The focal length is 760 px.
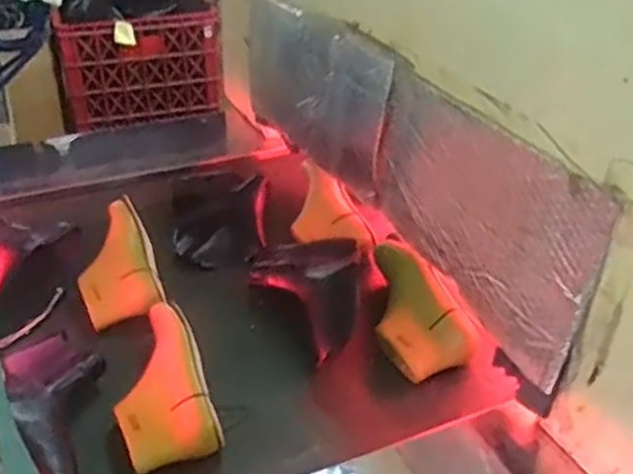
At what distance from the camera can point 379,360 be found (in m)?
1.022

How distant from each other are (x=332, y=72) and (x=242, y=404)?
0.527 metres

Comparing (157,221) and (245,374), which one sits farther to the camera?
(157,221)

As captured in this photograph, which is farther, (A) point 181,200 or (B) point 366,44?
(A) point 181,200

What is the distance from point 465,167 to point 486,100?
89 mm

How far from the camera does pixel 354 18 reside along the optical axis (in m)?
1.134

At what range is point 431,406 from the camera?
989 millimetres

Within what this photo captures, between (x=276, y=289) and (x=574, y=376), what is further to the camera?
(x=276, y=289)

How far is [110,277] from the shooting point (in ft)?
3.646

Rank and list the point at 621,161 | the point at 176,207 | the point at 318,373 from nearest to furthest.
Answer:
1. the point at 621,161
2. the point at 318,373
3. the point at 176,207

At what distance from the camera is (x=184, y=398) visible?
2.976ft

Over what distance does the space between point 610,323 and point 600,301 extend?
0.024 m

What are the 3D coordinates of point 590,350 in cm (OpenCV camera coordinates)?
(29.2, 12.1, 81.6)

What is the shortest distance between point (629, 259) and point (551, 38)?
23.5cm

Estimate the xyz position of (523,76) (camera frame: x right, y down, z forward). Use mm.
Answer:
(224, -174, 829)

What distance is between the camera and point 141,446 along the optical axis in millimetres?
868

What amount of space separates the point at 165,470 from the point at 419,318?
0.404 metres

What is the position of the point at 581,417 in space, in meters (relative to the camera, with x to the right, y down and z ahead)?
(0.292, 0.199, 0.844)

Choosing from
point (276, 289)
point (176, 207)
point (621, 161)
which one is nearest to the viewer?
point (621, 161)

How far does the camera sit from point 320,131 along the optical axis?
1221 millimetres

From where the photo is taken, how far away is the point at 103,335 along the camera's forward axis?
1067 millimetres

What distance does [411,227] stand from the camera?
3.486 feet

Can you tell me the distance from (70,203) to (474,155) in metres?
0.677
